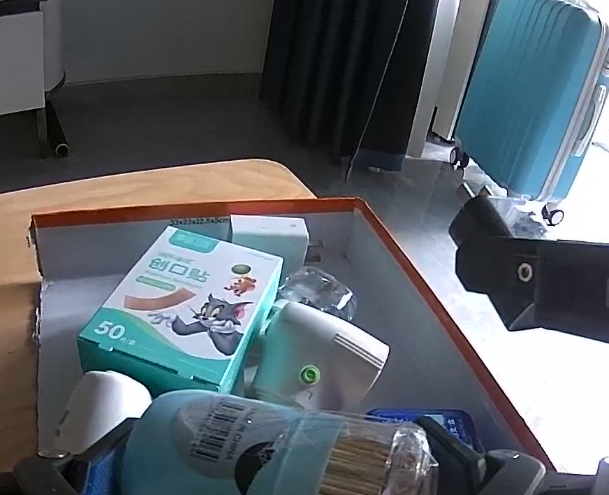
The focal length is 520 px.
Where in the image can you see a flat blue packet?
[452,421]

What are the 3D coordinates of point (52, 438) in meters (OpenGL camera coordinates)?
(-0.123, -0.090, -0.221)

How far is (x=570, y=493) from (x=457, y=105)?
1686 millimetres

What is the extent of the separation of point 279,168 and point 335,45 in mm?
902

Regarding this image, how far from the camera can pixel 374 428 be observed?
10.6 cm

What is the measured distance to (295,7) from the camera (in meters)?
1.411

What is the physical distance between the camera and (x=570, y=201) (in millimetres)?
1553

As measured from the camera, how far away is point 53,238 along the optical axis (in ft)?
0.980

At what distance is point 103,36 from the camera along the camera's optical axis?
1402 mm

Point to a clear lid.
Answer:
(413, 492)

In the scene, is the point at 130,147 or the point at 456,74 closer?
the point at 130,147

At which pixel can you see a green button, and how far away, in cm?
(310,375), 23.0 cm

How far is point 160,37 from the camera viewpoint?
148.9cm

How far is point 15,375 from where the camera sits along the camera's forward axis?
24.7cm

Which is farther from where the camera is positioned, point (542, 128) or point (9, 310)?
point (542, 128)

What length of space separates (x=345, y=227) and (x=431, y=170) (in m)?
1.207

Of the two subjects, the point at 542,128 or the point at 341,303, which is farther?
the point at 542,128

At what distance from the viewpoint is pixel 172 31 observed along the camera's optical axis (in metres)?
1.493

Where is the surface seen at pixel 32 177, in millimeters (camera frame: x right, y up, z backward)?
(-644, 181, -1122)

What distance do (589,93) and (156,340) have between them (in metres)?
1.276

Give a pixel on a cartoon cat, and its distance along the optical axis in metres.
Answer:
(224, 328), 0.222 metres
